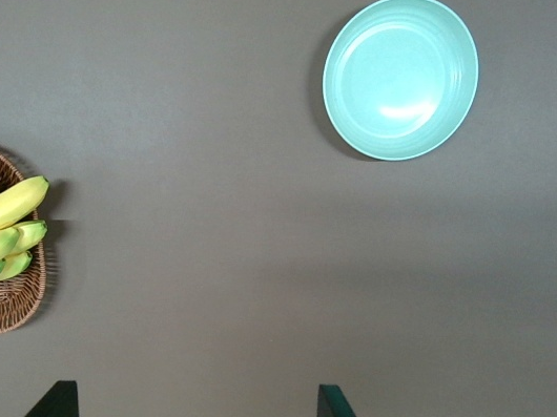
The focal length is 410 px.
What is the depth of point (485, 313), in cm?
61.4
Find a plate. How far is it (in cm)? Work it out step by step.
Location: (401, 64)
Opposite edges: (323, 78), (477, 78)
Size in the image = 477 − 323 = 154 px
Actual size ≈ 19.7 cm
Depth = focal length × actual size / size in the image = 410 × 19.7 / 154 = 52.4 cm
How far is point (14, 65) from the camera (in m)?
0.535
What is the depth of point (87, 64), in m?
0.535
